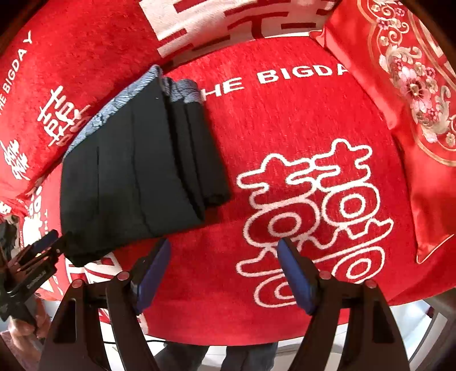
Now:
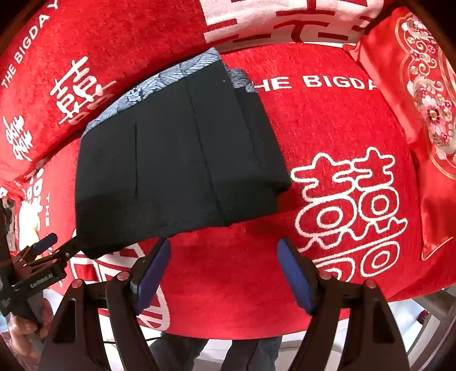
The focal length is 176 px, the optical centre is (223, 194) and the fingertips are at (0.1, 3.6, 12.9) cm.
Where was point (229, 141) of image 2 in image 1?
[155, 157]
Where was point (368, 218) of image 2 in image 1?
[337, 222]
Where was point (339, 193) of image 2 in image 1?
[295, 197]
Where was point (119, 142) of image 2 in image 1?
[86, 165]
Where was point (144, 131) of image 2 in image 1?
[102, 154]
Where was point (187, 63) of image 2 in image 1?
[132, 85]
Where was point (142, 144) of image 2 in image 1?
[100, 166]
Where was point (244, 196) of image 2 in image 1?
[165, 210]
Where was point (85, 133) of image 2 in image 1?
[65, 156]
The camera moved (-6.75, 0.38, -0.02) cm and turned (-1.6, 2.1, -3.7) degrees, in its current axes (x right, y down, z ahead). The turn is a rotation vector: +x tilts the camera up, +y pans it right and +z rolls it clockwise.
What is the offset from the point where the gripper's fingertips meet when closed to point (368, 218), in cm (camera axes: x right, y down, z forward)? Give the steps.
Match in image 1: (337, 222)
Lens distortion: too large to triangulate
Depth ≈ 16.0 cm
Right of the camera ≈ 17.8 cm
Down from the camera ≈ 2.8 cm
Offset = (right, down, depth) - fingertips = (17.8, 2.8, 16.0) - (0.1, 3.6, 12.9) = (17.7, -0.8, 3.1) cm
Is that point where the fingertips would close? no
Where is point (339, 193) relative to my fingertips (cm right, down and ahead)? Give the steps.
Match in image 1: (295, 197)
Lens distortion: too large to triangulate
Depth ≈ 17.3 cm
Right of the camera ≈ 13.4 cm
Down from the camera ≈ -0.2 cm
Offset = (right, down, depth) - fingertips = (13.4, -0.2, 17.3) - (0.1, 3.6, 12.9) = (13.3, -3.8, 4.4) cm
Is that point where the fingertips would close? no
